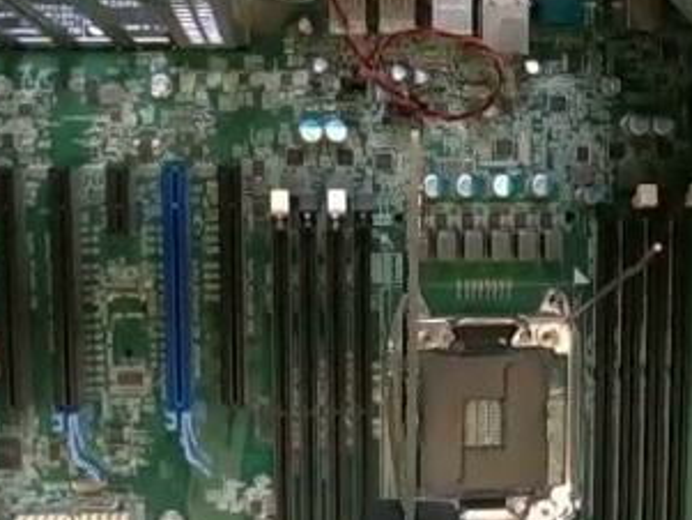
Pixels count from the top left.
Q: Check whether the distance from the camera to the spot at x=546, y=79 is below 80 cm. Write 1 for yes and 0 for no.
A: 1
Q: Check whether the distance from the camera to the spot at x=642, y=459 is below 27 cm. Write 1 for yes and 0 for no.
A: 0
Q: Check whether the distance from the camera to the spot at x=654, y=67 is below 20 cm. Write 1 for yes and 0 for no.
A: 0
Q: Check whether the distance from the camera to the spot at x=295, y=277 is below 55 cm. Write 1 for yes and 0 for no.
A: 1
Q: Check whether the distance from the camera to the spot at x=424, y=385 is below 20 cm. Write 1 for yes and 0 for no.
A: 0
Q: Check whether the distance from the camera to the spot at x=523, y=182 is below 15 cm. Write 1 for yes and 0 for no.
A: 0
